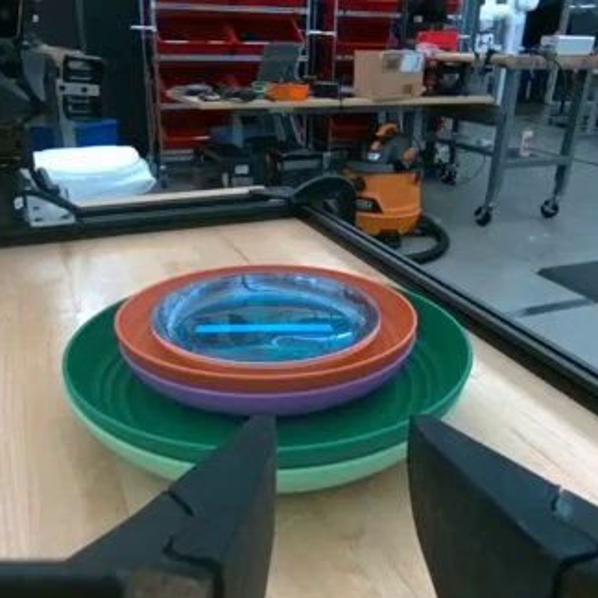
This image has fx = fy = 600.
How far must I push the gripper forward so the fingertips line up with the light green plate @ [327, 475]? The gripper's remaining advance to be level with the light green plate @ [327, 475] is 6 inches.
